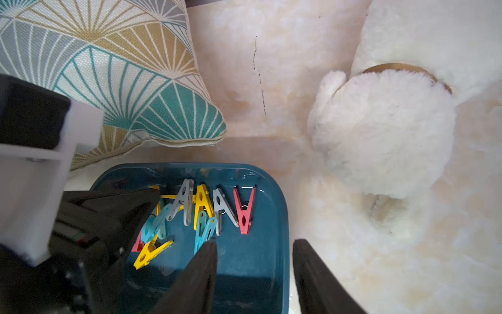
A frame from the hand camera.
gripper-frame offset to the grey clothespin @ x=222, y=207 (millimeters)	left: 42, then down: 78, then forward: 120
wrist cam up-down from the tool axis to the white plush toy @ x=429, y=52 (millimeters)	up: 94
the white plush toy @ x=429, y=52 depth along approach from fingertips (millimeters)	112
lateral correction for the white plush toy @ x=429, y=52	right
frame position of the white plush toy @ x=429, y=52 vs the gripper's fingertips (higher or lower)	higher
